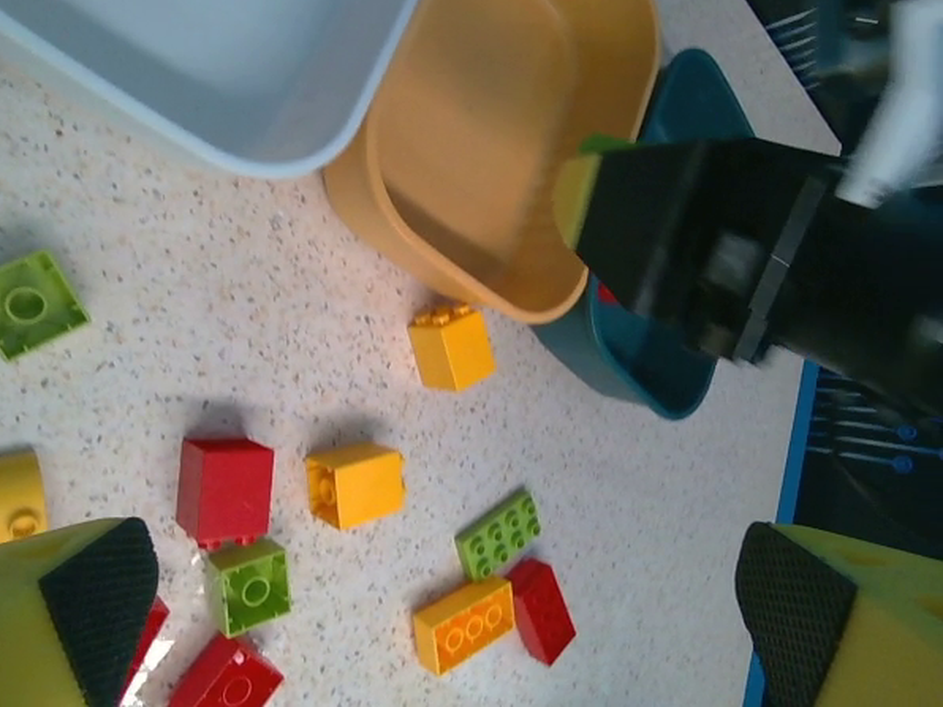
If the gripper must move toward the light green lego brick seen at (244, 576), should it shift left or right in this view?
left
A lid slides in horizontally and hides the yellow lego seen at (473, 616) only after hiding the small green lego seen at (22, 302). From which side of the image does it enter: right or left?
left
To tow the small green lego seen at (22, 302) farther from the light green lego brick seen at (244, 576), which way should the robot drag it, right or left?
left
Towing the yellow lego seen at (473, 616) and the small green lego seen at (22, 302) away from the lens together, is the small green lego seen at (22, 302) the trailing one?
yes
